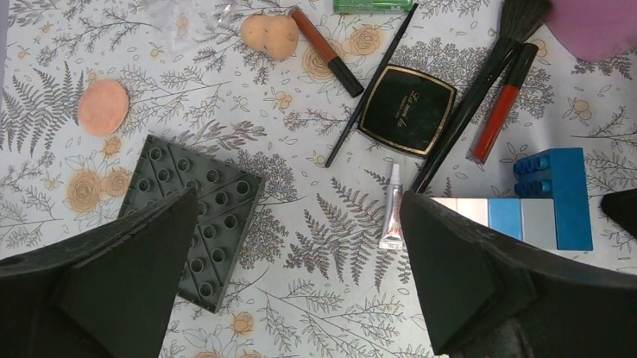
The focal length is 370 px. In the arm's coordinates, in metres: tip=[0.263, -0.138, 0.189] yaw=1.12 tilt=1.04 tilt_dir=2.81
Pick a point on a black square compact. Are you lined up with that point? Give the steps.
Black square compact: at (408, 108)
Spot straight below the gripper: (342, 208)
Gap right in the image ≈ 0.058 m
Gap up in the image ≈ 0.080 m
Image right, in the arm's axes = (cos(yaw), sin(yaw)) = (cos(1.12), sin(1.12)) = (0.436, 0.900)
Image up, in the arm's axes = (-sin(yaw), cos(yaw)) = (-0.900, 0.436)
Move = gap right × image right + gap up × image up = 0.058 × (0.436, 0.900) + 0.080 × (-0.900, 0.436) = (-0.047, 0.087) m
Target = tip + move = (0.263, -0.138) + (-0.047, 0.087) = (0.216, -0.051) m
Distance to move = √((-0.047)² + 0.087²) = 0.099 m
Lined up (within 0.02 m)? 0.099 ≥ 0.02, so no
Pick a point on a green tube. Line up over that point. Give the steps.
Green tube: at (352, 0)
Spot straight below the gripper: (342, 208)
Gap right in the image ≈ 0.014 m
Gap up in the image ≈ 0.181 m
Image right, in the arm's axes = (cos(yaw), sin(yaw)) = (cos(1.12), sin(1.12)) = (0.436, 0.900)
Image up, in the arm's axes = (-sin(yaw), cos(yaw)) = (-0.900, 0.436)
Move = gap right × image right + gap up × image up = 0.014 × (0.436, 0.900) + 0.181 × (-0.900, 0.436) = (-0.157, 0.092) m
Target = tip + move = (0.263, -0.138) + (-0.157, 0.092) = (0.106, -0.046) m
Distance to move = √((-0.157)² + 0.092²) = 0.182 m
Lined up already (within 0.02 m)? 0.182 ≥ 0.02, so no
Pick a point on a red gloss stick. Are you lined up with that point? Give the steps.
Red gloss stick: at (522, 60)
Spot straight below the gripper: (342, 208)
Gap right in the image ≈ 0.148 m
Gap up in the image ≈ 0.115 m
Image right, in the arm's axes = (cos(yaw), sin(yaw)) = (cos(1.12), sin(1.12)) = (0.436, 0.900)
Image up, in the arm's axes = (-sin(yaw), cos(yaw)) = (-0.900, 0.436)
Move = gap right × image right + gap up × image up = 0.148 × (0.436, 0.900) + 0.115 × (-0.900, 0.436) = (-0.039, 0.183) m
Target = tip + move = (0.263, -0.138) + (-0.039, 0.183) = (0.224, 0.045) m
Distance to move = √((-0.039)² + 0.183²) = 0.187 m
Lined up (within 0.02 m)? 0.187 ≥ 0.02, so no
